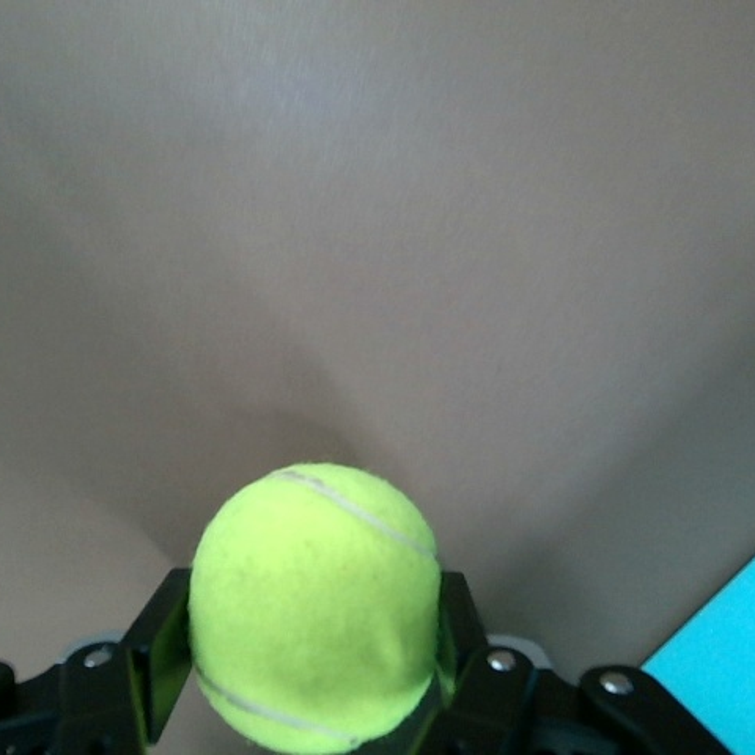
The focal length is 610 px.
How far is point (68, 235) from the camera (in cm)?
18.0
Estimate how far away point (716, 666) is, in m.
0.191
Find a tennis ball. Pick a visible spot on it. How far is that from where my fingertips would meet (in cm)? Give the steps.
Where the fingertips would meet: at (320, 601), depth: about 16.4 cm
Tennis ball: at (316, 578), depth: about 12.9 cm
Ahead = object depth - fingertip depth = 12.9 - 16.4 = -3.5 cm
Right of the fingertips: about 0.1 cm
Down from the fingertips: about -1.8 cm
Total distance = sqrt(ahead^2 + right^2 + down^2) = sqrt((-3.5)^2 + 0.1^2 + (-1.8)^2) = 3.9 cm
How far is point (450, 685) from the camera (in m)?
0.126
